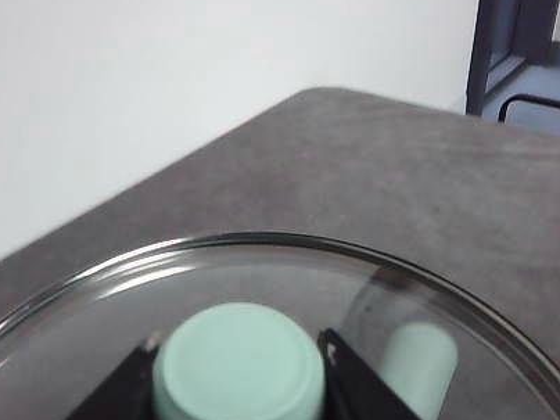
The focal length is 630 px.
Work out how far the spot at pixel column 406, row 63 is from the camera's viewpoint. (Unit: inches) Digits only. 45.1
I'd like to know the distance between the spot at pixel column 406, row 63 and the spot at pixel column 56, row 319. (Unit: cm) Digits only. 105.5
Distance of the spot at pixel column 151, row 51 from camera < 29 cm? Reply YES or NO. NO.
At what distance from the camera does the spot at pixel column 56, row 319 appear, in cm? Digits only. 17.5
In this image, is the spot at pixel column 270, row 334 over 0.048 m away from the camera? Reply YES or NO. YES.
